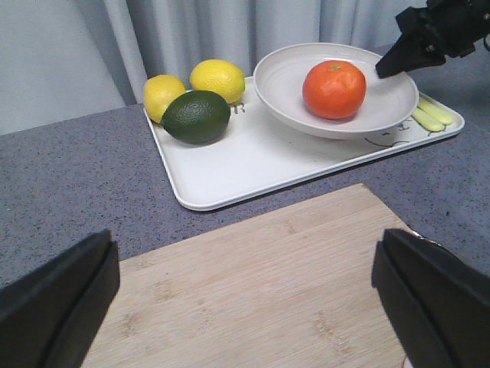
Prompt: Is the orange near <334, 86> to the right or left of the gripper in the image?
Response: right

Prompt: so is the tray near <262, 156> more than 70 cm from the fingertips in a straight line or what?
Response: no

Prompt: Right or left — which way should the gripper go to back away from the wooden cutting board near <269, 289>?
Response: left

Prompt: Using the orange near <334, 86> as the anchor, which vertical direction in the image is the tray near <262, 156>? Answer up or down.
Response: down

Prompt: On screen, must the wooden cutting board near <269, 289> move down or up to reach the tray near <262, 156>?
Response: up

